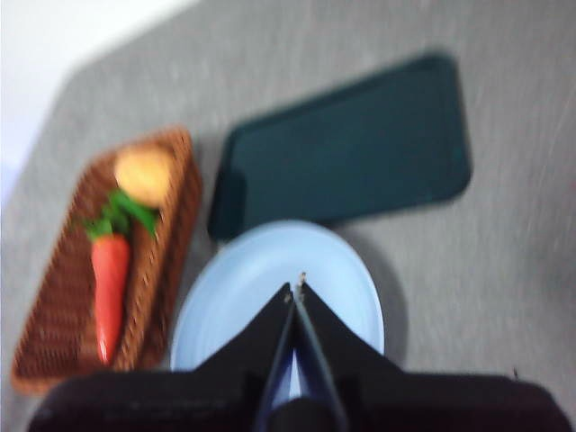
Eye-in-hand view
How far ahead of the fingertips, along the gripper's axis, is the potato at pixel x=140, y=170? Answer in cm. about 31 cm
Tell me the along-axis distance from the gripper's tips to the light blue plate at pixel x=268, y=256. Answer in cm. about 23 cm
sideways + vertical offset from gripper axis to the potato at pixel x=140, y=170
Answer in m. left 0.16 m and down 0.04 m
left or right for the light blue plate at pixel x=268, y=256 left
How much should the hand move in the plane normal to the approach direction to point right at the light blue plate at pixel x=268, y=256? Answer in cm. left 2 cm and down 10 cm
